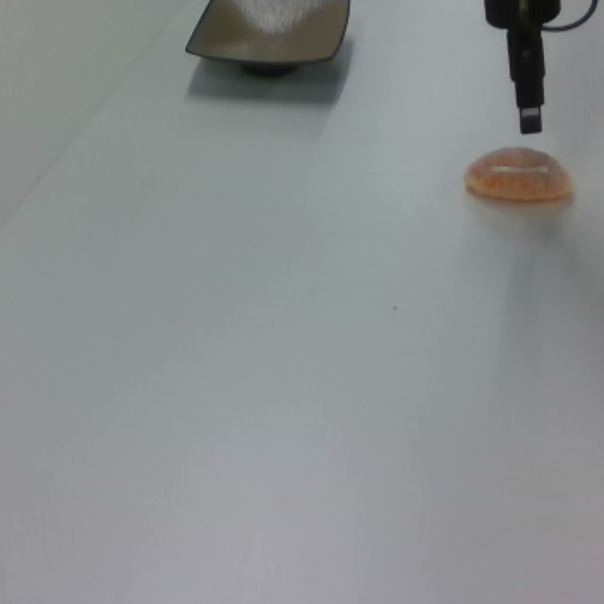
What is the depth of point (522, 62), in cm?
105.9
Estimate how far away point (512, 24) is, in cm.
107.3
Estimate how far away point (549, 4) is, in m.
1.06
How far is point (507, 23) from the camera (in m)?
1.07
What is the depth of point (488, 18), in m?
1.10
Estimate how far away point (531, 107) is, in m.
1.10
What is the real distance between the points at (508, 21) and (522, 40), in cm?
2.5
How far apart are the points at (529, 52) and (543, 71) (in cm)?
4.5
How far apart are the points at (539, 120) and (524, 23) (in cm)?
11.0
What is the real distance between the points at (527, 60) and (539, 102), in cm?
4.6
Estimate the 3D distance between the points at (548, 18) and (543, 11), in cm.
1.1
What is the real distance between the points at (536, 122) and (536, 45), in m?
0.08
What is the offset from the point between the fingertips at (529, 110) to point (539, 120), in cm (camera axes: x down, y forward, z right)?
1.6, -4.9, -0.5
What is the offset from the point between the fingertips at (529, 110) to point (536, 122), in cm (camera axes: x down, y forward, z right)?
1.8, -5.4, -1.1
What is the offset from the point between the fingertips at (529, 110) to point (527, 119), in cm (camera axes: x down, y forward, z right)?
1.5, -5.4, -2.0
